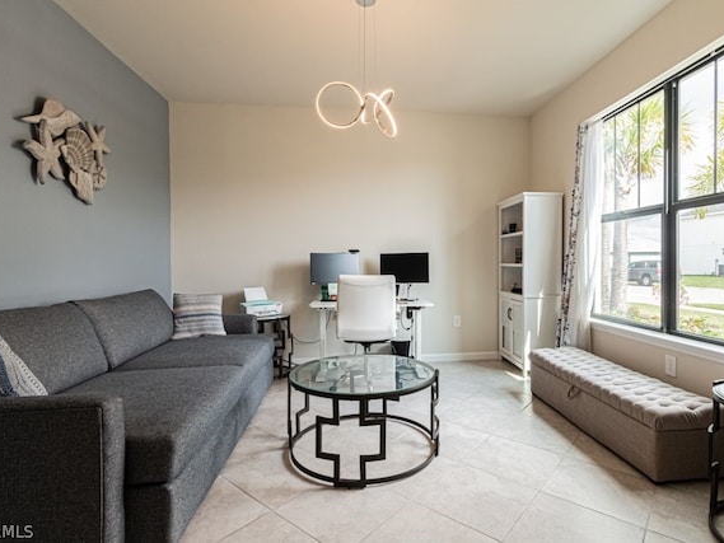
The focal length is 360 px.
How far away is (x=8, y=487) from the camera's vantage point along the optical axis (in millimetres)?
1132

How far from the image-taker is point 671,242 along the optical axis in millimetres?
2570

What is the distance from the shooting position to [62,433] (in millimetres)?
1142

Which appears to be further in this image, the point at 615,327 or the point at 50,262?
the point at 615,327

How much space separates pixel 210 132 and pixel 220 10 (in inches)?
61.9

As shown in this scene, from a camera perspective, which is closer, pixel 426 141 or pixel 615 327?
pixel 615 327

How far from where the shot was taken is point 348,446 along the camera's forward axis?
7.23 feet

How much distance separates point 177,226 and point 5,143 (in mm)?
1879

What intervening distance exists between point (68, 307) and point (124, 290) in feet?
3.00

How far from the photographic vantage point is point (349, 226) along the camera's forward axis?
3968 millimetres

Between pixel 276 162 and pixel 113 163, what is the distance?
152cm

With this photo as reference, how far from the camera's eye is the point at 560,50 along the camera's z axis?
9.64 feet

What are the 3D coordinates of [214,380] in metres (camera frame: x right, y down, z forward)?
(-0.80, 0.59, 1.92)

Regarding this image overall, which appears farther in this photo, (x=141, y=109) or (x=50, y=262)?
(x=141, y=109)

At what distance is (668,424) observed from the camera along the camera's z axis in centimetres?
186

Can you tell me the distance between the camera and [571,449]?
2216 millimetres

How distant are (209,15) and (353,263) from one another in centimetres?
236

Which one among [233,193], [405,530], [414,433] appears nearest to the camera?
[405,530]

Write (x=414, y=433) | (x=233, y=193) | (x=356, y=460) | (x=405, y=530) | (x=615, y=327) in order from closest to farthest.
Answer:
(x=405, y=530) → (x=356, y=460) → (x=414, y=433) → (x=615, y=327) → (x=233, y=193)

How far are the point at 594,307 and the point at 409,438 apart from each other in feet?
7.10

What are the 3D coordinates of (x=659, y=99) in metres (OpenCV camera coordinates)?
(2.14, -1.24, 2.69)

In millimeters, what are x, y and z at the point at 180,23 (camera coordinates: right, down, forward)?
(-1280, -1737, 2490)

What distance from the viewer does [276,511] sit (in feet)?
5.35
